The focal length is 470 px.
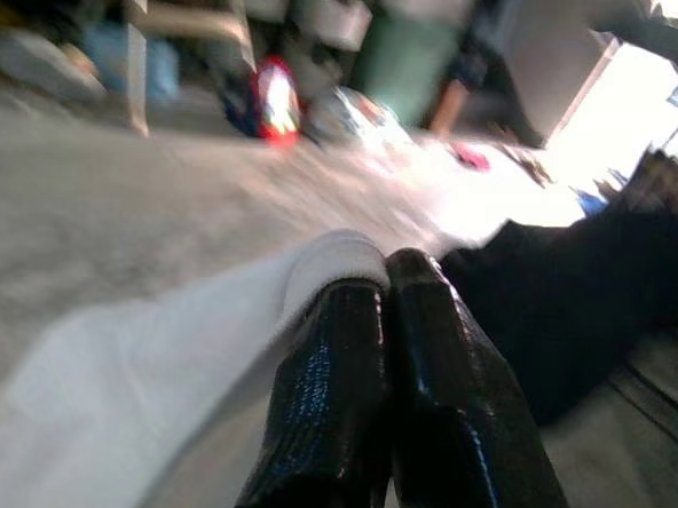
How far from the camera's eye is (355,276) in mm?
79

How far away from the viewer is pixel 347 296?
0.238 feet

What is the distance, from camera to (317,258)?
8.8 cm

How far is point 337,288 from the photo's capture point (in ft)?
0.25

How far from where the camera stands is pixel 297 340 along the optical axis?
69mm

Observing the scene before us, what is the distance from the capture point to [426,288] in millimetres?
73

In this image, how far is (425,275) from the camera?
0.08 metres

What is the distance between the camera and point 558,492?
0.206 feet

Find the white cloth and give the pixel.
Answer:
(178, 350)
